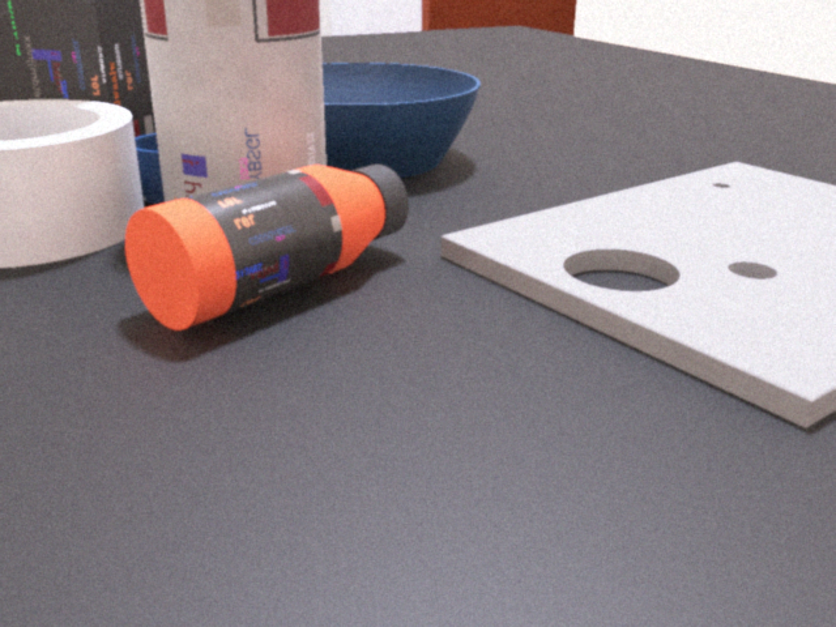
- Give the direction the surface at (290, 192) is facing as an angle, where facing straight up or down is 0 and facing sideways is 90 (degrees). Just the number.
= 29
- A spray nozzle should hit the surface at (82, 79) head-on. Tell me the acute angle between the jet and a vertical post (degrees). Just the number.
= 90
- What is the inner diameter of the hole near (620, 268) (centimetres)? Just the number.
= 4.4
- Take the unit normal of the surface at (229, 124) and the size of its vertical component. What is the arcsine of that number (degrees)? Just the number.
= 0
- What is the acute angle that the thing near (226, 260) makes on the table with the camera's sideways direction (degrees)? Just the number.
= 49
